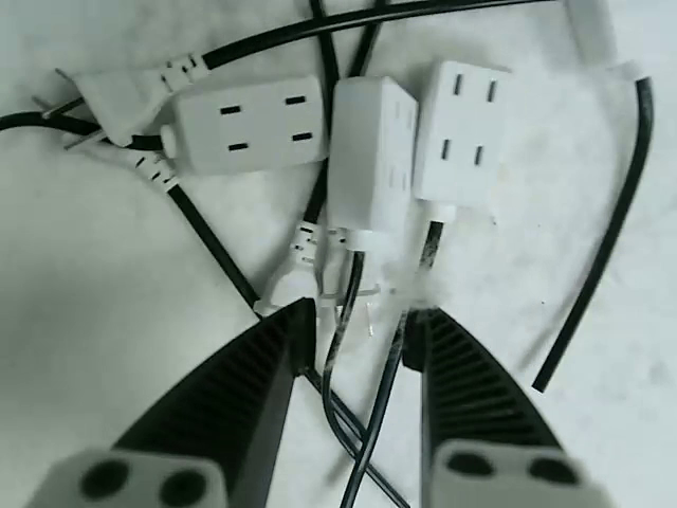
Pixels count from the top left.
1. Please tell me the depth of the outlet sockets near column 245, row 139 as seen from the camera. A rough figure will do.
16 centimetres.
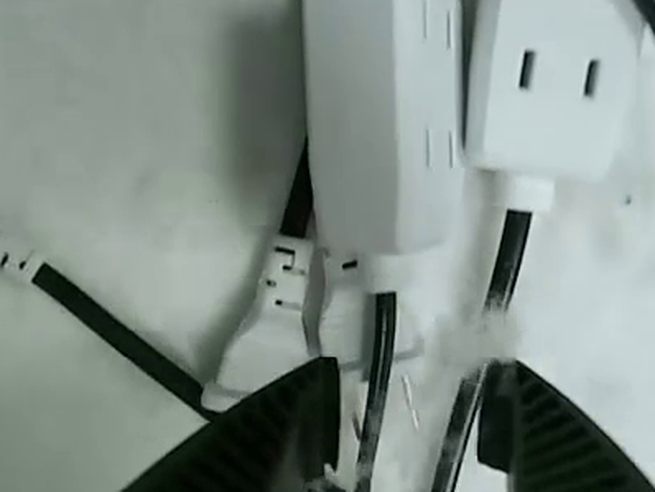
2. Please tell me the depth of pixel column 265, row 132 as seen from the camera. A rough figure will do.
16 centimetres.
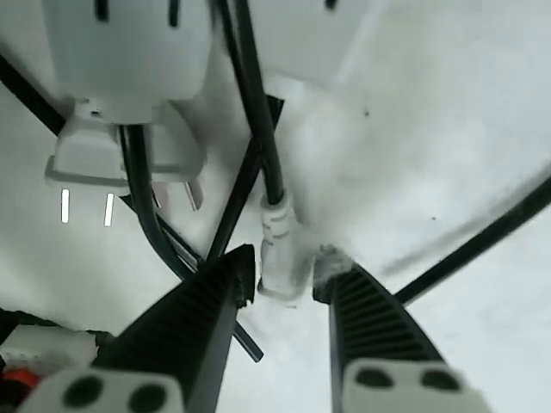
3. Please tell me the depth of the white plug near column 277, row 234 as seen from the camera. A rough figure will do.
11 centimetres.
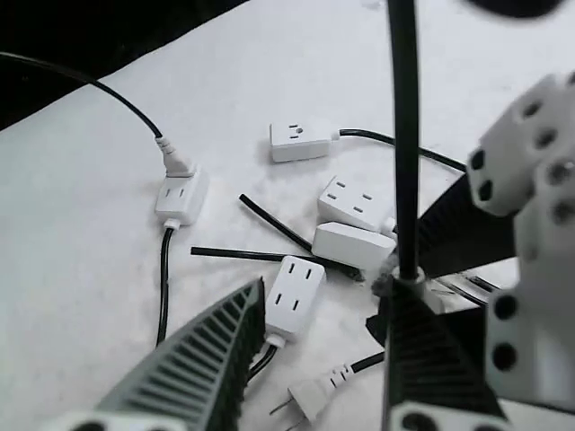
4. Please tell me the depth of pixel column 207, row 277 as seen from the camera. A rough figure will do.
27 centimetres.
